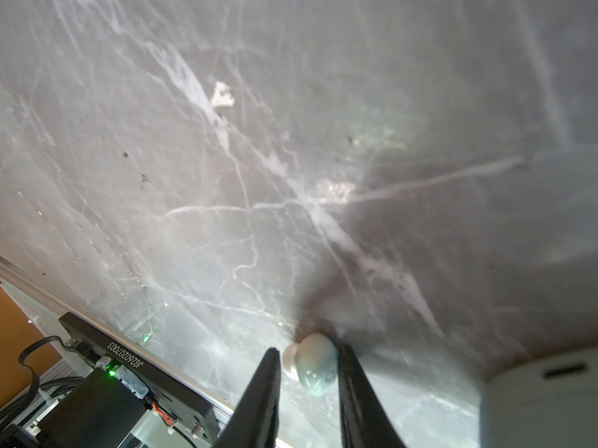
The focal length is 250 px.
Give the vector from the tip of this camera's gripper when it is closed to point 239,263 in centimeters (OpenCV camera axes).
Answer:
(-2.6, -3.4, 0.2)

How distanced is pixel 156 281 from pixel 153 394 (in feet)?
0.574

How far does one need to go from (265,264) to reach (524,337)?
0.244 ft

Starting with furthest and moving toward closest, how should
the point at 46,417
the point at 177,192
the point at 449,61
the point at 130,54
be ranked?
the point at 46,417 > the point at 177,192 > the point at 130,54 > the point at 449,61

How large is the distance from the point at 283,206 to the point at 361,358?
6.1 cm

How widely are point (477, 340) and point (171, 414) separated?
299 mm

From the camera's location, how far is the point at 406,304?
0.071m

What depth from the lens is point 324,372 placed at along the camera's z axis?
0.088 meters

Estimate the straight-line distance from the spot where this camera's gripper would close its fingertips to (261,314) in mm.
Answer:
25

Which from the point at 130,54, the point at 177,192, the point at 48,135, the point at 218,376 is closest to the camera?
the point at 130,54

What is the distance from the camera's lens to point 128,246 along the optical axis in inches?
5.27

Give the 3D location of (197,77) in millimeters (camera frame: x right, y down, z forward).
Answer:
(-26, -36, 65)

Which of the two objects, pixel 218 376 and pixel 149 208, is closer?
pixel 149 208

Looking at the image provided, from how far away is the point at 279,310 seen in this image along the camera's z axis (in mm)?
100

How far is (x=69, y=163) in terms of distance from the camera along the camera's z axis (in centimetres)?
11.8

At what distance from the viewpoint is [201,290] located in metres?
0.122

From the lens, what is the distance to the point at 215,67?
0.201ft

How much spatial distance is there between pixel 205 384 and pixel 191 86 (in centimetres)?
19.6

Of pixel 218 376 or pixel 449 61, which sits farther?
pixel 218 376

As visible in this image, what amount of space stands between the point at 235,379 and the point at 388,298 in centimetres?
12.8

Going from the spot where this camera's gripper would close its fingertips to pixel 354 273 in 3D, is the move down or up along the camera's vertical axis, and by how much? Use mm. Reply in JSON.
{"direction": "up", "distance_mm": 34}

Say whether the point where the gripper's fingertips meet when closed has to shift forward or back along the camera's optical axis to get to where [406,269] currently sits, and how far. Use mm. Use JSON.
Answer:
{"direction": "back", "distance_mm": 31}

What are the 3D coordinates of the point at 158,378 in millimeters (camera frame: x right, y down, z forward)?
(-121, 125, 227)

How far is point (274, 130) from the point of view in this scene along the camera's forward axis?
0.063m

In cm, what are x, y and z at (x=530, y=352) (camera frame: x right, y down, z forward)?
(5.8, 3.0, 6.1)

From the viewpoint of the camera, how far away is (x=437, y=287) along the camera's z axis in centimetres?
6.4
